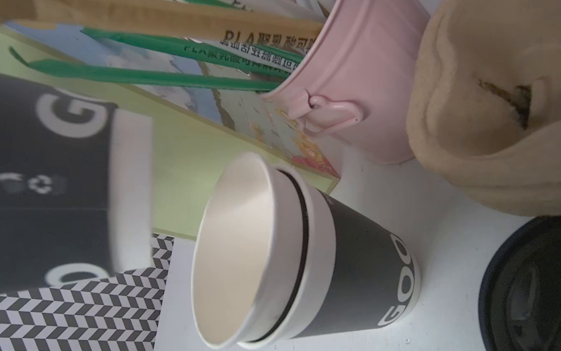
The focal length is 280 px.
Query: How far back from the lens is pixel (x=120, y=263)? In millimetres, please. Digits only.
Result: 81
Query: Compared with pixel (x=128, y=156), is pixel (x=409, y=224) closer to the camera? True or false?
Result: false
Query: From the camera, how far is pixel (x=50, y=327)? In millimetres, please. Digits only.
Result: 538
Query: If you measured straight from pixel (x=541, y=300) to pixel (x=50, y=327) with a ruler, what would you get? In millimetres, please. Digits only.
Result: 789
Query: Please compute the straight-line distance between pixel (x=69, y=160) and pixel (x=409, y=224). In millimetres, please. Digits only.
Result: 187
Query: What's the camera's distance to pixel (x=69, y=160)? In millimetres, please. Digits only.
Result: 75
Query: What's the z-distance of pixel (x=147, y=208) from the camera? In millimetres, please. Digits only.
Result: 83
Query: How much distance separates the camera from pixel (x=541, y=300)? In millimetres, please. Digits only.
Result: 104
